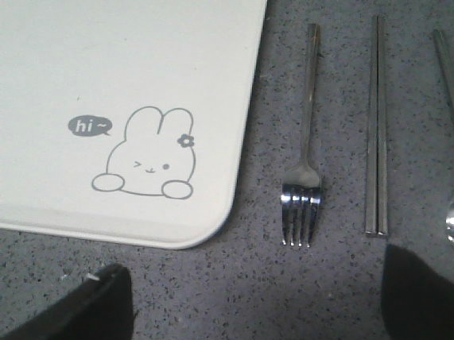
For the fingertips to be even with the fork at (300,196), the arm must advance 13.3 centimeters.
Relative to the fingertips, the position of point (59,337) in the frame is lower.
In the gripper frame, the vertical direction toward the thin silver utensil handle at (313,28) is up.
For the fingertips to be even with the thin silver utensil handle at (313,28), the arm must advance 24.2 centimeters.
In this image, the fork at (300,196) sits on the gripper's right.
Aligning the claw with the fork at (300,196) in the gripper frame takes 2.7 centimeters right and 2.6 centimeters down.
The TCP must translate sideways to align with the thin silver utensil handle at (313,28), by 4.5 centimeters right.
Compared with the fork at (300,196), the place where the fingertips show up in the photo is lower.
